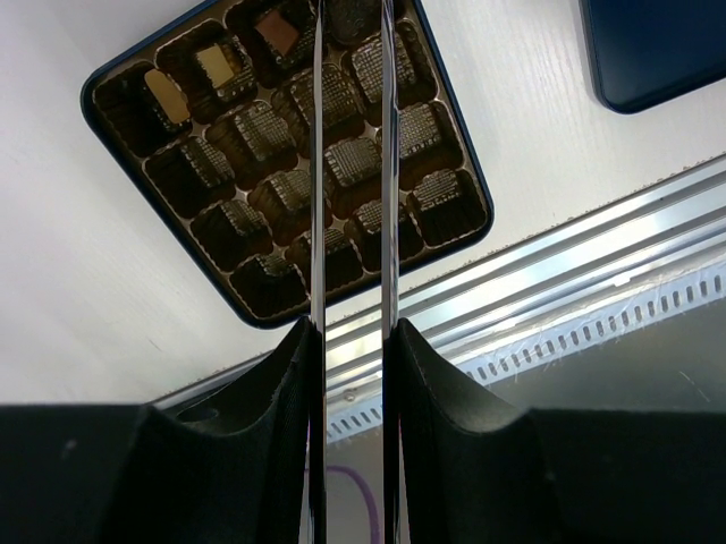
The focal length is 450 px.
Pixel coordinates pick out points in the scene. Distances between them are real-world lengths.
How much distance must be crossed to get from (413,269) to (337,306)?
10.5cm

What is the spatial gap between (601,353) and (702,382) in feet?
0.384

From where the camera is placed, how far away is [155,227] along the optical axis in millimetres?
332

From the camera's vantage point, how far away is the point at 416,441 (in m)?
0.077

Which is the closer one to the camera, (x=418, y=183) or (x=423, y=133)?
(x=418, y=183)

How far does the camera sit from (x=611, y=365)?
41.3 centimetres

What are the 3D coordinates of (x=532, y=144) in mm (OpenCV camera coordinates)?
(117, -90, 307)

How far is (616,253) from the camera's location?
13.89 inches

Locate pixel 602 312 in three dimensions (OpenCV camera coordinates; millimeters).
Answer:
(206, 33, 381)

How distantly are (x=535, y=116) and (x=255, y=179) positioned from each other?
7.45 inches

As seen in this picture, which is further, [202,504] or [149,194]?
[149,194]

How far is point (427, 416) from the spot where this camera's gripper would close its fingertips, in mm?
79

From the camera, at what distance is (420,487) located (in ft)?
0.249

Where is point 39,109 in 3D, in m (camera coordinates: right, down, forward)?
(-0.211, -0.107, 0.286)

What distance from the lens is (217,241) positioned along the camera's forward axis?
0.980 feet

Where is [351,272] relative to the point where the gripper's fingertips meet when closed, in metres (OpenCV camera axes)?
(-0.005, -0.019, 0.155)

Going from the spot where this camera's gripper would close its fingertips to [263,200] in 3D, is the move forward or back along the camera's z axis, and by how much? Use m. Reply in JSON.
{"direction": "forward", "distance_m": 0.136}

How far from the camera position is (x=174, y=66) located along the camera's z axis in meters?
0.239

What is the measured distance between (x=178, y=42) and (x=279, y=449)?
0.230 m

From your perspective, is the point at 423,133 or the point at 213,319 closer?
the point at 423,133

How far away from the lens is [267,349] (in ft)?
1.303

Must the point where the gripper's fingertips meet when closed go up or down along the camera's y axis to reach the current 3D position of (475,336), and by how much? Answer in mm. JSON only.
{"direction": "down", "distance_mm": 36}

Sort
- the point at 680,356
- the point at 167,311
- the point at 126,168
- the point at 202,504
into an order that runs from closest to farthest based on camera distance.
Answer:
the point at 202,504 < the point at 126,168 < the point at 167,311 < the point at 680,356

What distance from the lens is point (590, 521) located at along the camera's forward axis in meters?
0.029

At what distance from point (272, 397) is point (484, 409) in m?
0.038

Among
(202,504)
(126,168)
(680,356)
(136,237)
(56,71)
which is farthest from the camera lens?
(680,356)

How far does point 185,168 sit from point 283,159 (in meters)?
0.065
